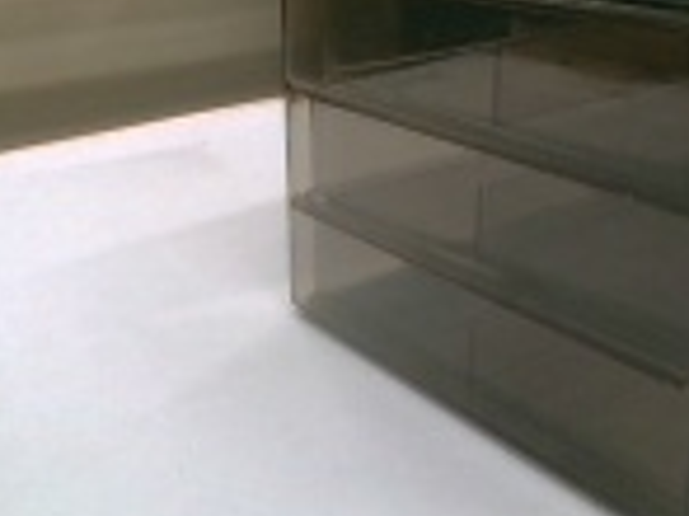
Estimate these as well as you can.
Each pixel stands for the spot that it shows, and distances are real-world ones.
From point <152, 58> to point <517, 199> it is 112.0 centimetres.
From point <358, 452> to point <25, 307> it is 12.3 centimetres.
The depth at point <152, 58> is 128.0 centimetres.
